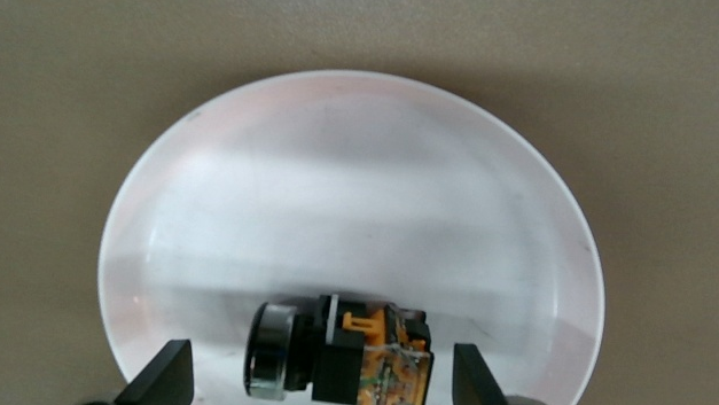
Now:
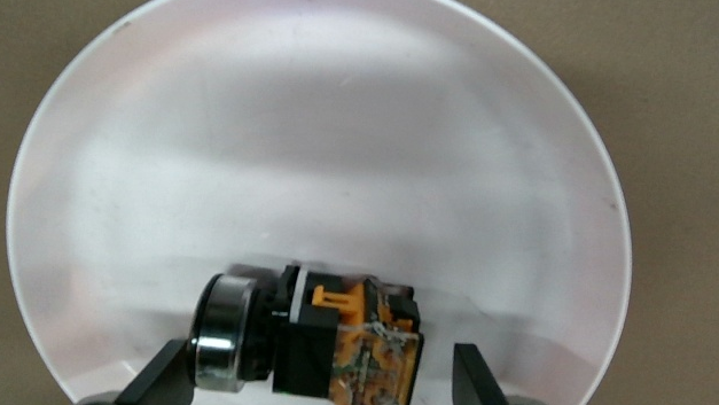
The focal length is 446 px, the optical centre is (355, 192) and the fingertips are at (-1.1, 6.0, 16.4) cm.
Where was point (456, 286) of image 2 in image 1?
[462, 310]
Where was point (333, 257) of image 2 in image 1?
[358, 284]
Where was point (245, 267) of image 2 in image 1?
[286, 296]
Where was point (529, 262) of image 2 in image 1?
[521, 289]
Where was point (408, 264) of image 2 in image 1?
[421, 291]
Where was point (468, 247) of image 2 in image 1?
[470, 277]
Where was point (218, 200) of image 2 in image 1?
[263, 239]
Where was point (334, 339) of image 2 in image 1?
[361, 357]
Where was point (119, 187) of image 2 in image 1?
[183, 232]
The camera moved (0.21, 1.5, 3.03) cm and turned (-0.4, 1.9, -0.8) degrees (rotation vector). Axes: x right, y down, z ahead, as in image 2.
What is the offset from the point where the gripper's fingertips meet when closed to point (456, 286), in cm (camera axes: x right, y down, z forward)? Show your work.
Same point in image 1: (462, 310)
Lens distortion: small
Corrected for the turn = (462, 310) rotated by (0.4, -1.9, 0.8) degrees = (445, 307)
Shift in y = 307 − 286 = 21 px
Pixels from centre = 307 − 192 = 115 px
Depth = (focal length × move down − pixels from centre × move ahead) ÷ shift = (446 × 1.5 − 115 × 3.03) ÷ 21 = (669 − 348.45) ÷ 21 = 320.55 ÷ 21 = 15.3 cm
Right of the camera = (x − centre x) × depth ÷ focal length = (456 − 355) × 15.3 ÷ 446 = 3.5 cm
Down from the camera = (y − centre y) × depth ÷ focal length = (286 − 192) × 15.3 ÷ 446 = 3.2 cm
From the fingertips = (right, down, depth) − fingertips = (3.5, 3.2, 15.3) − (-1.1, 6.0, 16.4) = (4.6, -2.8, -1.1) cm
Would closing now pinch that exact spot? no
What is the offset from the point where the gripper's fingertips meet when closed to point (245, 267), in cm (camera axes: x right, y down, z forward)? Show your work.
Same point in image 1: (286, 296)
Lens distortion: small
Corrected for the turn = (286, 296) rotated by (0.4, -1.9, 0.8) degrees = (269, 292)
Shift in y = 292 − 267 = 25 px
Pixels from centre = 292 − 192 = 100 px
Depth = (focal length × move down − pixels from centre × move ahead) ÷ shift = (446 × 1.5 − 100 × 3.03) ÷ 25 = (669 − 303) ÷ 25 = 366 ÷ 25 = 14.6 cm
Right of the camera = (x − centre x) × depth ÷ focal length = (245 − 355) × 14.6 ÷ 446 = -3.6 cm
Down from the camera = (y − centre y) × depth ÷ focal length = (267 − 192) × 14.6 ÷ 446 = 2.5 cm
From the fingertips = (right, down, depth) − fingertips = (-3.6, 2.5, 14.6) − (-1.1, 6.0, 16.4) = (-2.5, -3.5, -1.8) cm
Would closing now pinch that exact spot? no
